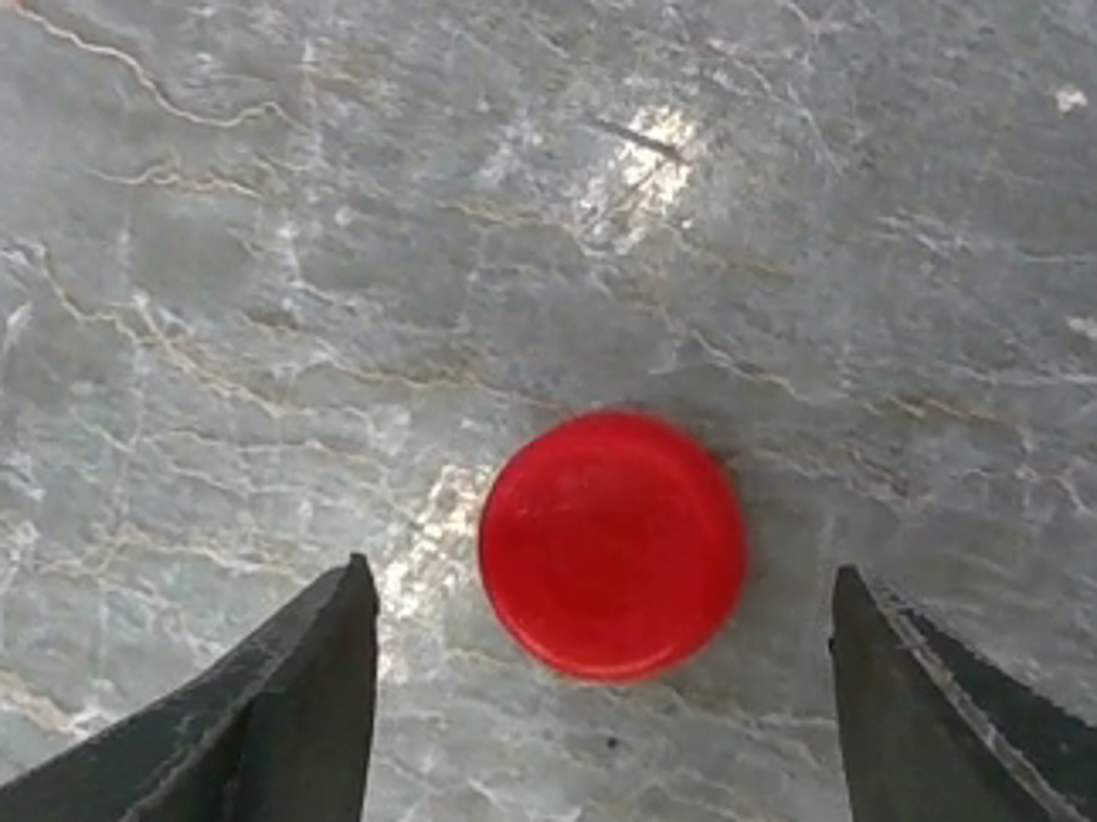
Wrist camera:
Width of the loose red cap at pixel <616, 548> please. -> 0.032 meters
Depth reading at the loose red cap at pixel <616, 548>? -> 0.156 meters
